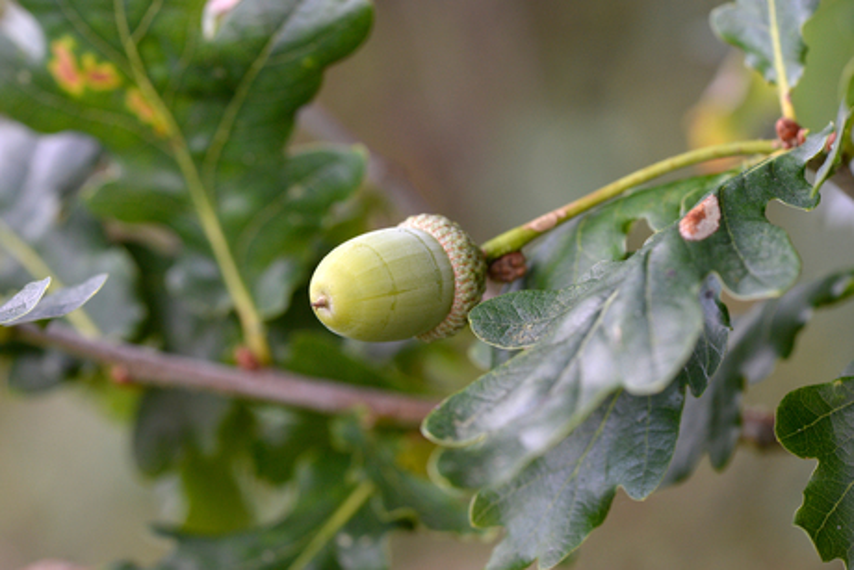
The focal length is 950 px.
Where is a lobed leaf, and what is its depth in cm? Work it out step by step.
Position in the image: (628, 322)
Edge pixels: (446, 444), (821, 147)
Span in pixels = √((821 − 446)² + (444 − 147)²) = 478 px
Actual span ≈ 7.2 cm
Depth = focal length × actual span ÷ span in pixels = 950 × 7.2 ÷ 478 = 14.3 cm
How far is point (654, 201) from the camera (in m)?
0.175
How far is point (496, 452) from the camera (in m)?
0.139
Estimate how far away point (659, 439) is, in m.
0.162
